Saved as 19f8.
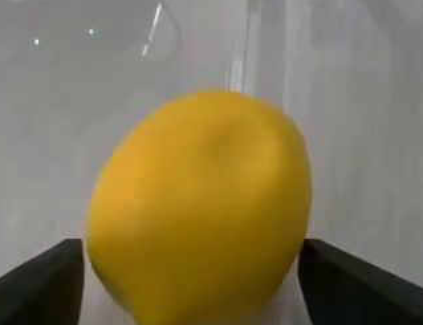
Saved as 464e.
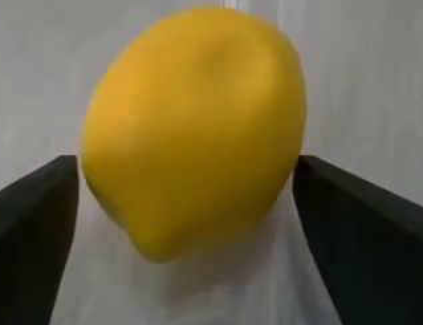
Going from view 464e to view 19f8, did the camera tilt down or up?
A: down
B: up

B

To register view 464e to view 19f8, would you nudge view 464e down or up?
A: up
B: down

B

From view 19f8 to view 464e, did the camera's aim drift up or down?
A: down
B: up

A

